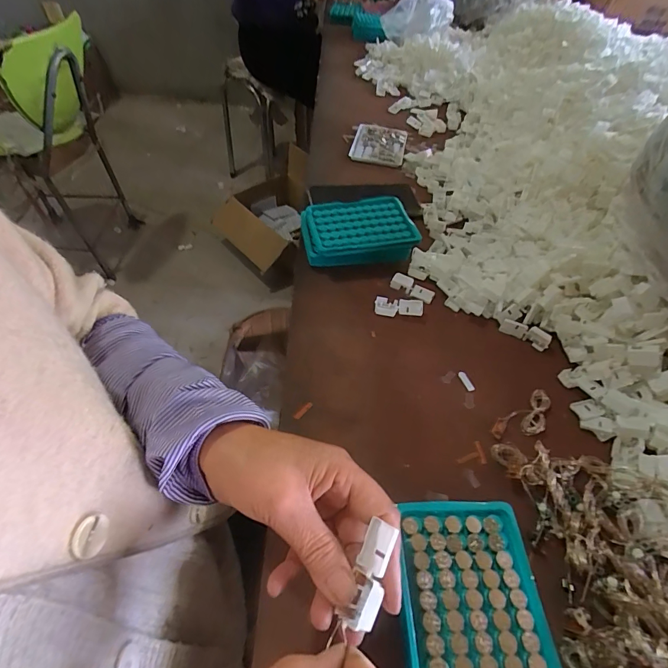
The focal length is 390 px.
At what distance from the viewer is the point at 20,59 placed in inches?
41.76

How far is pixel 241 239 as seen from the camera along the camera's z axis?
1.629 meters

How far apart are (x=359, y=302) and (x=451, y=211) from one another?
0.796 ft

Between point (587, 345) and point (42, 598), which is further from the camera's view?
point (587, 345)

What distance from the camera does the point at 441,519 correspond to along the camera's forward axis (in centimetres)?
29.2

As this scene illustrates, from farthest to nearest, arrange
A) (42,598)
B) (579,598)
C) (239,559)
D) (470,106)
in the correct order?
(470,106), (239,559), (579,598), (42,598)

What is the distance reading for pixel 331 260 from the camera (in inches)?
19.45

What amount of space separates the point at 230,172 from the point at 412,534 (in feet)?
7.440

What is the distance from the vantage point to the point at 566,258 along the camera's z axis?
0.451 metres

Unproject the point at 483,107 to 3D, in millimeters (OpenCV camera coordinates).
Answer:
(323, -489, 833)

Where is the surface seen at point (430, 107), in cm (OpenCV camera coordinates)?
(21.3, -49.9, 85.2)

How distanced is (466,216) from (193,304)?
4.261 ft

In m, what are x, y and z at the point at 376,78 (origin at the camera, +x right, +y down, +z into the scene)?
(0.104, -0.630, 0.953)

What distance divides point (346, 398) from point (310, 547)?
17.8 centimetres

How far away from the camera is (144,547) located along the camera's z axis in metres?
0.258

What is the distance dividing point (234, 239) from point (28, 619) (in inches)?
61.95

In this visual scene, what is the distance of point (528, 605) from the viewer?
0.262 m

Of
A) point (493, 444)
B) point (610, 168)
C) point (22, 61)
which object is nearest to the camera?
point (493, 444)

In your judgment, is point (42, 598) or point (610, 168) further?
point (610, 168)

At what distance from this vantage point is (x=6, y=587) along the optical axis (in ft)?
0.584

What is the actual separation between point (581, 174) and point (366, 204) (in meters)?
0.324

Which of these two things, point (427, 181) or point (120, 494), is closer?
point (120, 494)

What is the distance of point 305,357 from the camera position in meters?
0.418
